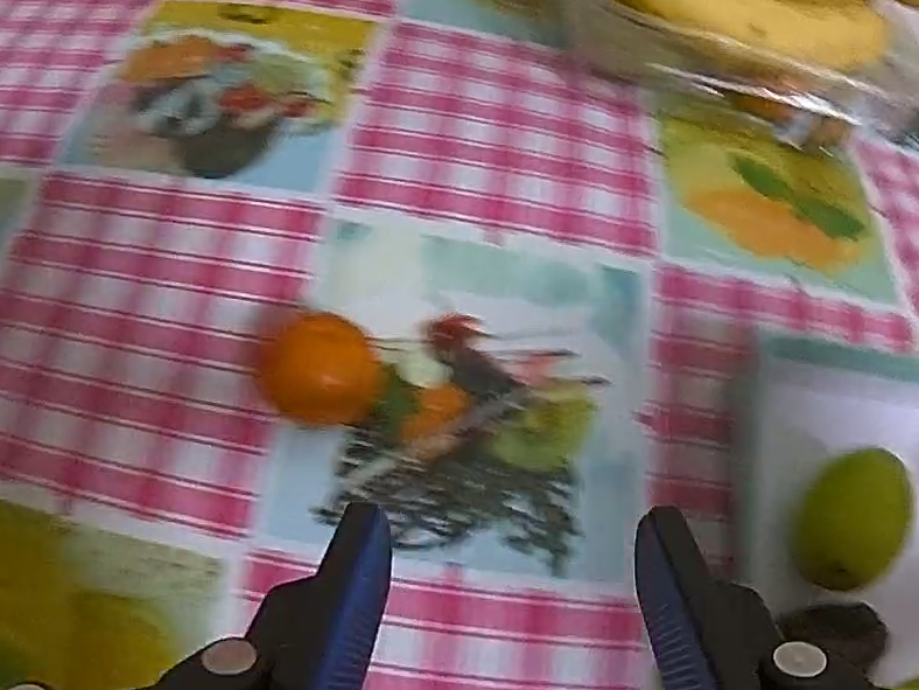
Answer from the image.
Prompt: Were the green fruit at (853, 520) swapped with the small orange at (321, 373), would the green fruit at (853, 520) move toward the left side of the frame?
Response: Yes

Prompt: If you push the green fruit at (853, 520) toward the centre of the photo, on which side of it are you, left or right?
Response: Right

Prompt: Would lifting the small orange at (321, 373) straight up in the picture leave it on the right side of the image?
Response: No

